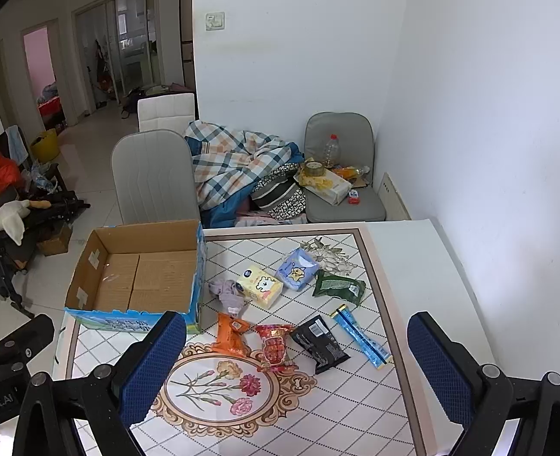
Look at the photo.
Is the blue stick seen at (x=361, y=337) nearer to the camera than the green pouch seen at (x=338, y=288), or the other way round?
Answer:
blue stick
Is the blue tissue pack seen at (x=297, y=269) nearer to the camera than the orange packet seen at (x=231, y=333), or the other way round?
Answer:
orange packet
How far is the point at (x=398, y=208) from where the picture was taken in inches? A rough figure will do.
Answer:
45
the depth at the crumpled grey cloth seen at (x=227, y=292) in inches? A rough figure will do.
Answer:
25
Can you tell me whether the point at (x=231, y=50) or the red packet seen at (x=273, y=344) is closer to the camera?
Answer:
red packet seen at (x=273, y=344)
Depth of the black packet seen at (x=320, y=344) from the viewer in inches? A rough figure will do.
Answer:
22
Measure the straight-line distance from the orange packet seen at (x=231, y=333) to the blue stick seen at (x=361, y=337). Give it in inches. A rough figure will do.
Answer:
12
